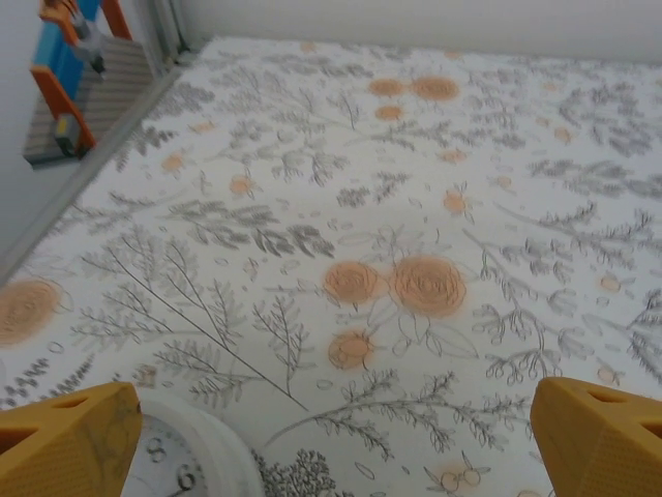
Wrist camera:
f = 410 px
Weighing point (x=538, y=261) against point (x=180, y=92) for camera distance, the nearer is point (x=538, y=261).
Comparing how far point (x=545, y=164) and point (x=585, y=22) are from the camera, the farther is point (x=585, y=22).
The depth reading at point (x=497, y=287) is 0.217 meters.
